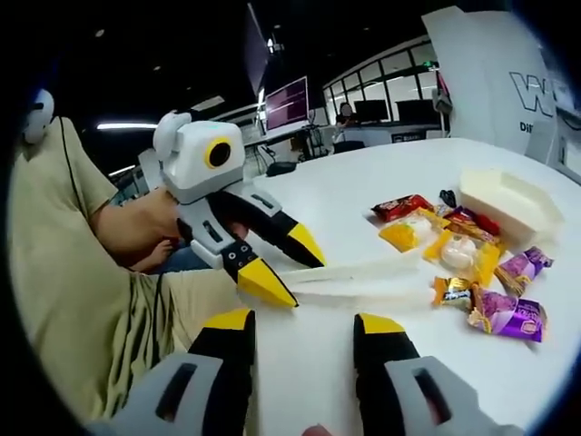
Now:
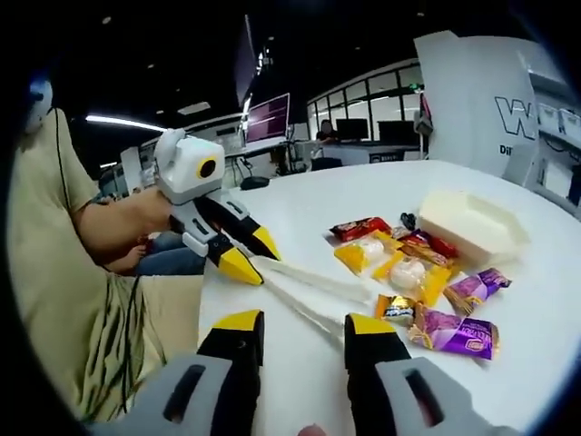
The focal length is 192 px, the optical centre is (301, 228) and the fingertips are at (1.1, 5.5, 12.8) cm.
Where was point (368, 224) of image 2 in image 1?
[410, 202]
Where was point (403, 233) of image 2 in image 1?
[447, 211]
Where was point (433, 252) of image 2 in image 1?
[480, 230]
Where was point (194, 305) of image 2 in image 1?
[229, 299]
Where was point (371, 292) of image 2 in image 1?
[426, 274]
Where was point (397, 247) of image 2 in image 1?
[444, 225]
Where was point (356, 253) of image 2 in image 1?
[404, 233]
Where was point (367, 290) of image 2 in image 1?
[421, 272]
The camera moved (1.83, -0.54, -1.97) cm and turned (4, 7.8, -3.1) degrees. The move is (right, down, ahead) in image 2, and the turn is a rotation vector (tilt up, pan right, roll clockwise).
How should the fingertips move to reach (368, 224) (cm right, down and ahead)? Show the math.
Same point in image 1: (410, 202)
Lens distortion: too large to triangulate
Estimated depth ≈ 26.2 cm
Right of the camera ≈ 9.4 cm
Down from the camera ≈ -0.6 cm
Offset = (right, down, depth) - fingertips = (9.4, -0.6, 26.2) - (1.1, 5.5, 12.8) = (8.3, -6.1, 13.4) cm
Would closing now pinch that exact spot? no
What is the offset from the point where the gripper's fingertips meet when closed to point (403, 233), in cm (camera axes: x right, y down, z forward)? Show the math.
Same point in image 1: (447, 211)
Lens distortion: too large to triangulate
Estimated depth ≈ 23.4 cm
Right of the camera ≈ 13.8 cm
Down from the camera ≈ 0.7 cm
Offset = (right, down, depth) - fingertips = (13.8, 0.7, 23.4) - (1.1, 5.5, 12.8) = (12.7, -4.8, 10.6) cm
Would closing now pinch that exact spot? no
